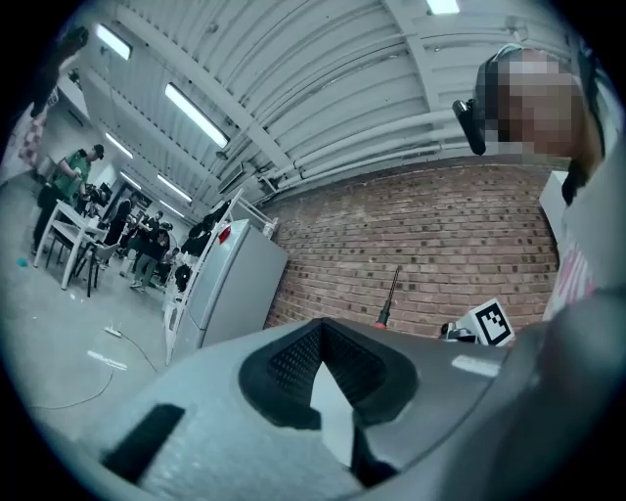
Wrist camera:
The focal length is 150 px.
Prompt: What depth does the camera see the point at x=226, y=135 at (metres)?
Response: Approximately 1.449 metres.

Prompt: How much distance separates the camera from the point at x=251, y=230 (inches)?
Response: Approximately 43.4 inches.

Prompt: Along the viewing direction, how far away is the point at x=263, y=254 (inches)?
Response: Approximately 47.0 inches.

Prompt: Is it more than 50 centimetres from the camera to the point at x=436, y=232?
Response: Yes.

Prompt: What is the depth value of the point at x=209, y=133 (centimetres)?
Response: Approximately 137.5 centimetres.

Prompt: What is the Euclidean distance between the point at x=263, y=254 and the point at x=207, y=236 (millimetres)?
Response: Approximately 704 millimetres.

